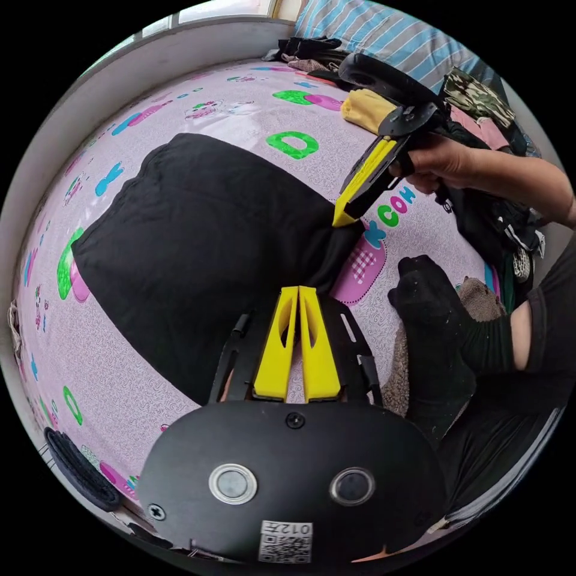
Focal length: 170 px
[request] Of the two, the surface at (301,206) and the surface at (221,331), which is closest to the camera?
[reply] The surface at (221,331).
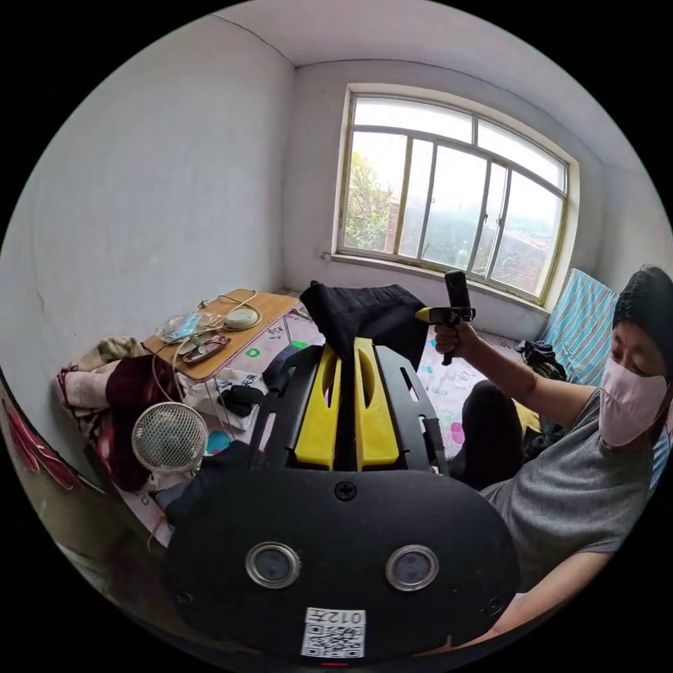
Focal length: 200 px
[request] Of the two, the surface at (420,451) and the surface at (322,221), which is closest to the camera?
[reply] The surface at (420,451).
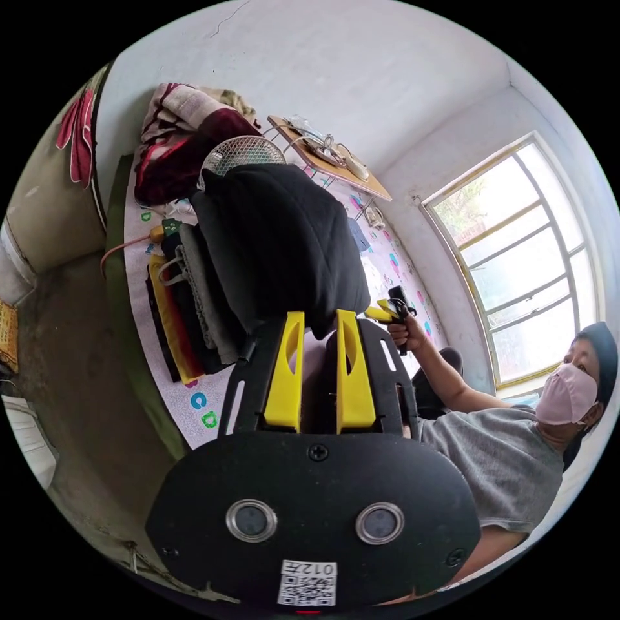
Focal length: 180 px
[request] Of the two, the surface at (261,388) and the surface at (399,278), which is closest to the camera?
[reply] The surface at (261,388).
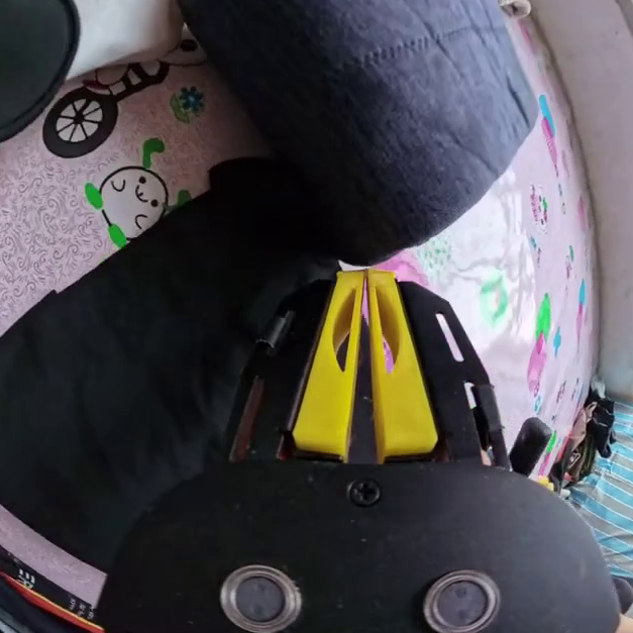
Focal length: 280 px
[request] Of the two, the surface at (137,225) and the surface at (365,129), which is closest to the camera?
[reply] The surface at (365,129).
